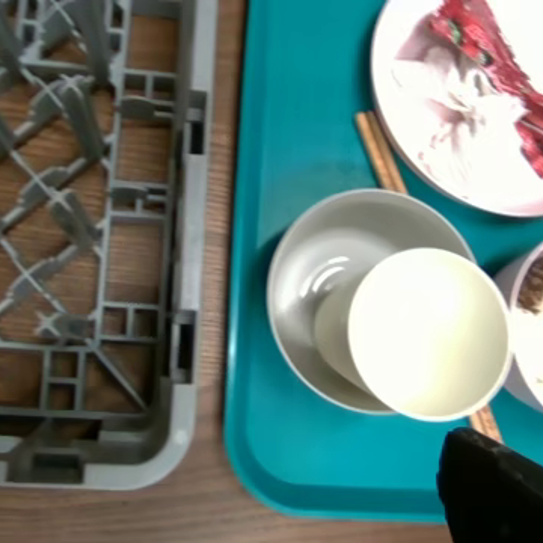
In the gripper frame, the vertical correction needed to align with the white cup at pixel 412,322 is 4.4 cm down.
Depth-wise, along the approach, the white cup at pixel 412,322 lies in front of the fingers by 11.6 cm.
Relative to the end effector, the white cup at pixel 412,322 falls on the right.
